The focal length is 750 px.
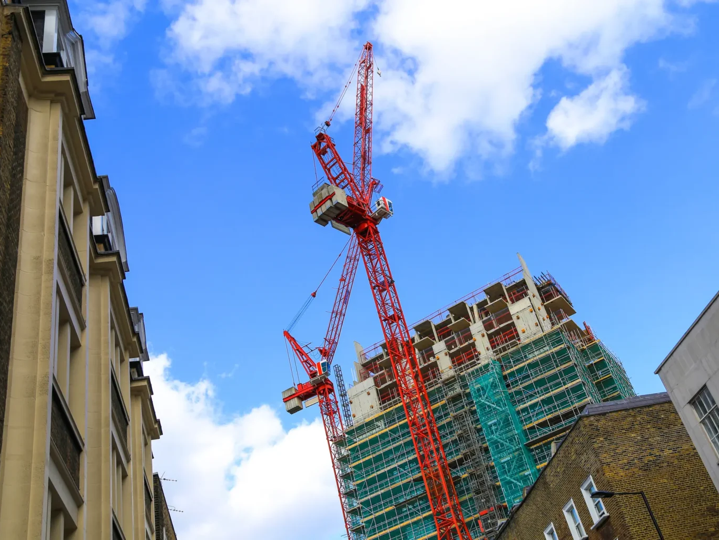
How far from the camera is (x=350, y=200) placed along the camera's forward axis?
79198 mm

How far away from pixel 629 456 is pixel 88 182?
1834cm

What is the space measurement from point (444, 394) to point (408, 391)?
6193mm

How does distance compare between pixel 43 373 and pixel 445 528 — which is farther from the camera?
pixel 445 528

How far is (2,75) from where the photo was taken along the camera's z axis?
13247 millimetres

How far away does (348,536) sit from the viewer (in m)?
76.9

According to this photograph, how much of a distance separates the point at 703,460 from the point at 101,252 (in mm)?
17721

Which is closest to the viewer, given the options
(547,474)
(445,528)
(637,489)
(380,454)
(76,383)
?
(76,383)

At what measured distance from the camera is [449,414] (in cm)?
7705

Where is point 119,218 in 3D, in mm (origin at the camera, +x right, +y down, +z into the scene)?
(-7629, -1648, 23938)

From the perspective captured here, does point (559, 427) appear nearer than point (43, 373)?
No

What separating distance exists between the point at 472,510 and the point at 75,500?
60.8 metres

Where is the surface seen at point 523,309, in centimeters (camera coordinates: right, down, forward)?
(1722, 418, 7880)

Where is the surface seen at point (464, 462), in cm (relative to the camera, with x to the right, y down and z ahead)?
(1026, 1869, 7304)

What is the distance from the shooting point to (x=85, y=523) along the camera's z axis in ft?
48.1

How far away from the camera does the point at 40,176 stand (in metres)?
14.6

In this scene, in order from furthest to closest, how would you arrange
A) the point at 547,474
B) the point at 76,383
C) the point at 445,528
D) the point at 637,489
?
the point at 445,528
the point at 547,474
the point at 637,489
the point at 76,383

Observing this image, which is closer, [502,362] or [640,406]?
[640,406]

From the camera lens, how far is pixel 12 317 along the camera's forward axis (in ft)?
40.4

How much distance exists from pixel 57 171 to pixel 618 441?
745 inches

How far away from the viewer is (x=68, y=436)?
14.3 m

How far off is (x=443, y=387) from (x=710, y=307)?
59229 mm

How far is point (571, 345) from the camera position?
71836mm
